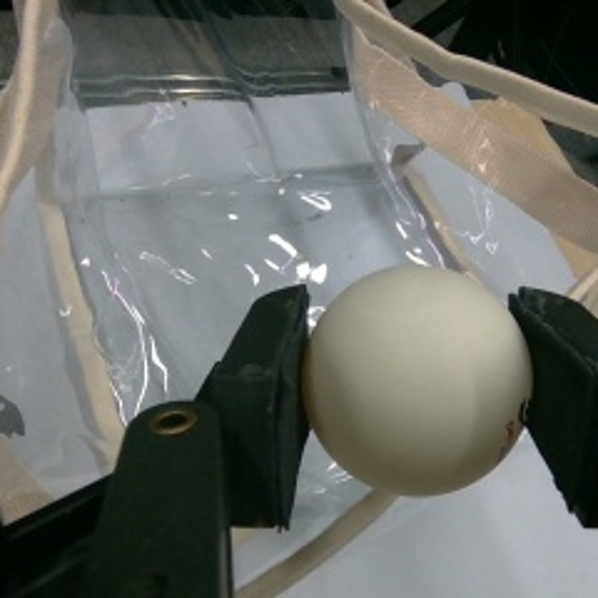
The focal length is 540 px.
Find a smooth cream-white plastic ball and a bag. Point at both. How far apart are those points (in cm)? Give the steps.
Smooth cream-white plastic ball: at (417, 357), depth ≈ 8.3 cm
Bag: at (220, 155), depth ≈ 35.9 cm
Gap in the image plane ≈ 14.8 cm
Depth gap = 35.9 − 8.3 = 27.6 cm
Distance = √(gap in the image plane² + depth gap²) = √(14.8² + 27.6²) = 31.3 cm
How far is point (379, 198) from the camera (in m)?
0.390
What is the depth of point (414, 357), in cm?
8.3
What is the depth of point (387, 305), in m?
0.090
